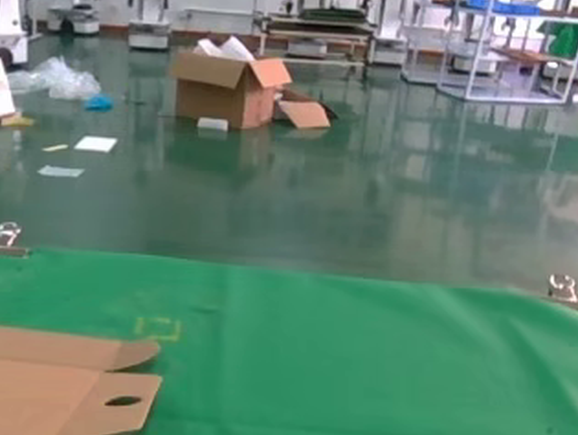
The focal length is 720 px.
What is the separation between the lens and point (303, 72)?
226.61 inches

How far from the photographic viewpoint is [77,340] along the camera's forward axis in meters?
0.573

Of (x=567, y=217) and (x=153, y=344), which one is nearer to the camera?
(x=153, y=344)

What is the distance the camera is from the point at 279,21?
226.83 inches

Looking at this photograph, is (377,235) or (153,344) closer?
(153,344)

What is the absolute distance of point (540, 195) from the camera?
12.156 ft

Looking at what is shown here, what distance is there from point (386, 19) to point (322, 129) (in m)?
1.742

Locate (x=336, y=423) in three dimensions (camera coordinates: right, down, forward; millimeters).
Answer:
(33, 148, 519)

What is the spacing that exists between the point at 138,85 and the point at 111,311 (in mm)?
4536

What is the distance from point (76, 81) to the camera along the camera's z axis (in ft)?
15.363

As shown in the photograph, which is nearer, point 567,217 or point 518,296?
point 518,296

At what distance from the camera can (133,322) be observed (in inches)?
24.20

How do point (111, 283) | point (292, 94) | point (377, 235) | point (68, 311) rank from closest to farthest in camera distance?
point (68, 311) → point (111, 283) → point (377, 235) → point (292, 94)

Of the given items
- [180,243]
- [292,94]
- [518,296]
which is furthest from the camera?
[292,94]

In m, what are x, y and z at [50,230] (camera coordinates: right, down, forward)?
(-0.913, 0.048, 2.664)

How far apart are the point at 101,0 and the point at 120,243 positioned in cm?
395.2

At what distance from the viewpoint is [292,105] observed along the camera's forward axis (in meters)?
4.441

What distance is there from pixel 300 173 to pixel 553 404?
3.075m

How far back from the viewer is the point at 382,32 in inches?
225.82

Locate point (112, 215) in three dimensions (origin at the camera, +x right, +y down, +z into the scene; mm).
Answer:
(-720, -7, 2875)

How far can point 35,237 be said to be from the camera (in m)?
2.594

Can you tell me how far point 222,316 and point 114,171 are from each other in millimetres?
2845

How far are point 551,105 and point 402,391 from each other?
16.927 feet
